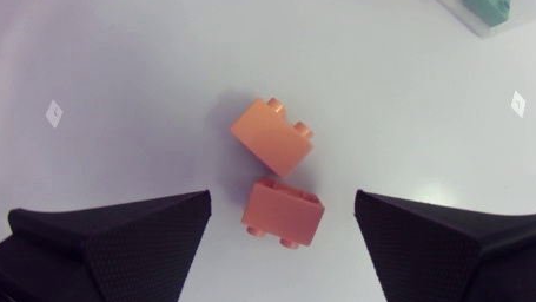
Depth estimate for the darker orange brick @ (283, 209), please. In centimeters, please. From the viewpoint of this photo, the darker orange brick @ (283, 209) is 10.8 centimeters away.
